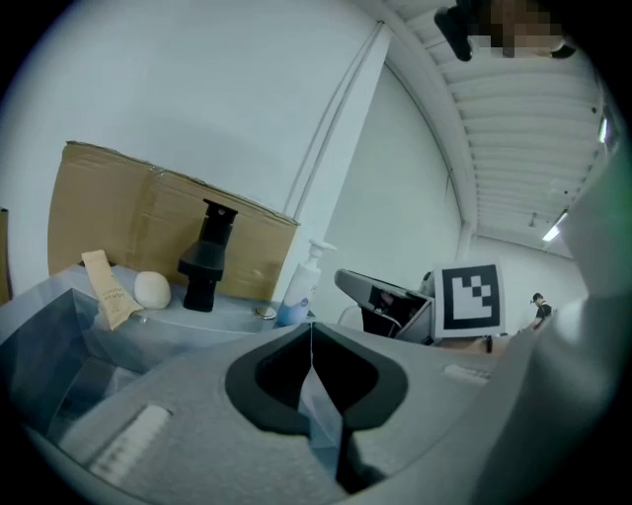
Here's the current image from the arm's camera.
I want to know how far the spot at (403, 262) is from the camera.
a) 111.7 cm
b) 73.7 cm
a)
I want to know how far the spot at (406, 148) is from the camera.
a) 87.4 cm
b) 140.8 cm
a)
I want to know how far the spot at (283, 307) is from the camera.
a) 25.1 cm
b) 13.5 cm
a)
